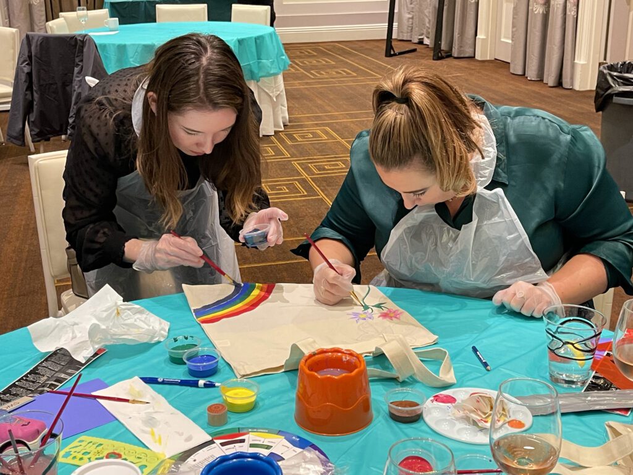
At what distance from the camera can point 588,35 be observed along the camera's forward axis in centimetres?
656

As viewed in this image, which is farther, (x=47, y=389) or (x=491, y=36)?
(x=491, y=36)

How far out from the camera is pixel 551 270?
185 cm

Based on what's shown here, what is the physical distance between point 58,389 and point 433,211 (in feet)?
2.88

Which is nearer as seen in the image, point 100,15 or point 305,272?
point 305,272

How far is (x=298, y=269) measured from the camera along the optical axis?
3.56 metres

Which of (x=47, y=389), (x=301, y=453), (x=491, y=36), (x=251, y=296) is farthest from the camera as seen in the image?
(x=491, y=36)

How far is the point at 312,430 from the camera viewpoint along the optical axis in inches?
46.8

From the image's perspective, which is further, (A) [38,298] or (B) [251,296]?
(A) [38,298]

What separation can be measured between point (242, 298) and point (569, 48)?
5.94 metres

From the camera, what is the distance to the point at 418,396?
1.24 metres

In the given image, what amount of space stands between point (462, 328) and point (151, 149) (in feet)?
2.88

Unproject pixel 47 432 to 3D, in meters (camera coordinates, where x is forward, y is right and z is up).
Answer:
(1.02, -0.36, -0.26)

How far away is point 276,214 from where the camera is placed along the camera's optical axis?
1986 mm

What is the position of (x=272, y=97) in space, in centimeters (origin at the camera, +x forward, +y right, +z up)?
(554, -32, 102)

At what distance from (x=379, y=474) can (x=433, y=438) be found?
122mm

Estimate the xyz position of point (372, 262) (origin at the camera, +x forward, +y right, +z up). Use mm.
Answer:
(3619, 267, -119)

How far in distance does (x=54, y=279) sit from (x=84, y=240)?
422 mm

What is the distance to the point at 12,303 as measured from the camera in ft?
10.7

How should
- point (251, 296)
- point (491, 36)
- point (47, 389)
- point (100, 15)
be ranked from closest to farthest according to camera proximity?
point (47, 389), point (251, 296), point (100, 15), point (491, 36)

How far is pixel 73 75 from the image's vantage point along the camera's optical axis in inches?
185

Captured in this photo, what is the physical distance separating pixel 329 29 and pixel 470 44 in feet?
7.84

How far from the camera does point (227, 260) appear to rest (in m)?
2.35
